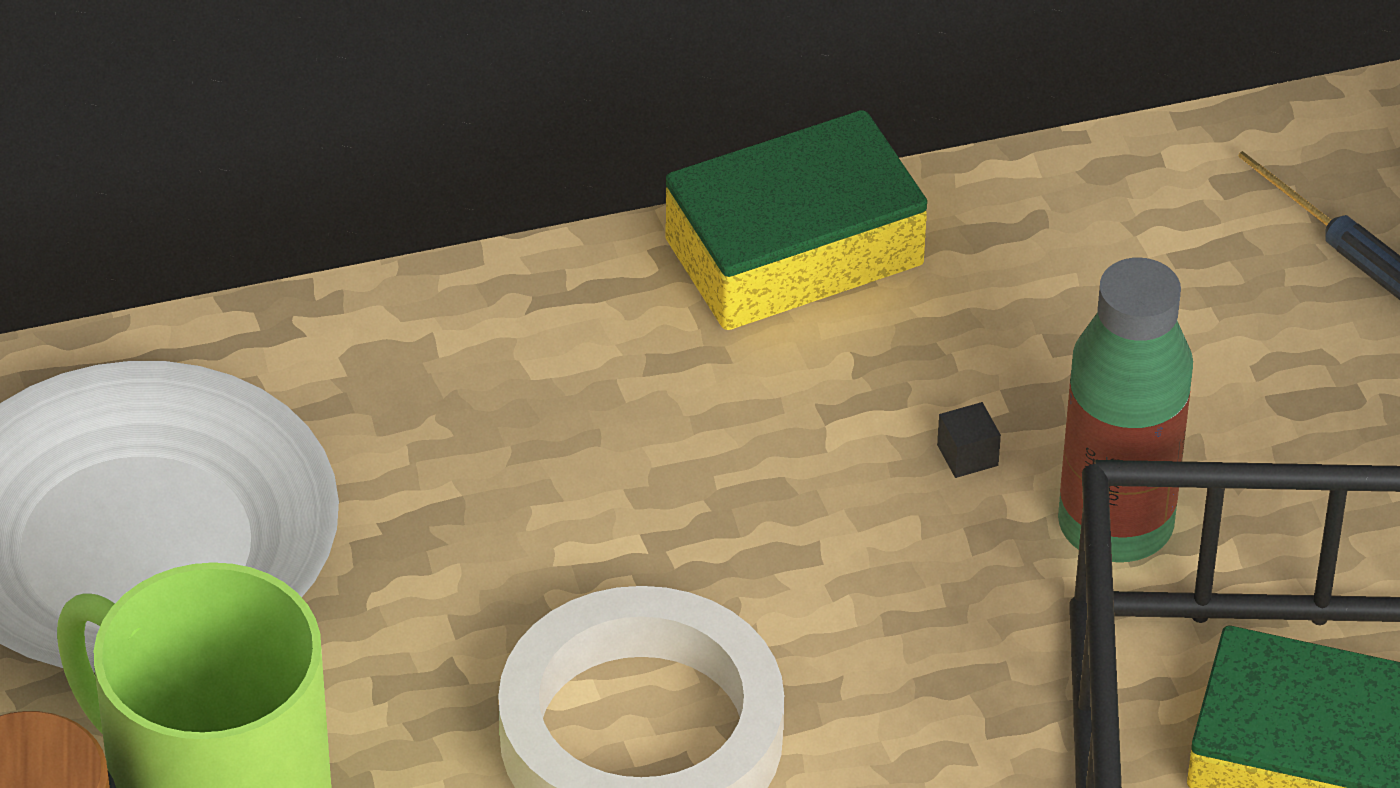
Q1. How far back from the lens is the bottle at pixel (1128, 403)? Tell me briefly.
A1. Approximately 195 cm.

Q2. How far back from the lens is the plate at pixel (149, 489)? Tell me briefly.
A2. Approximately 203 cm.

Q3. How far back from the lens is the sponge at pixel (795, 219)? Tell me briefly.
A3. Approximately 208 cm.

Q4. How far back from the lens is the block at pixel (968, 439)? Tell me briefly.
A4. Approximately 203 cm.

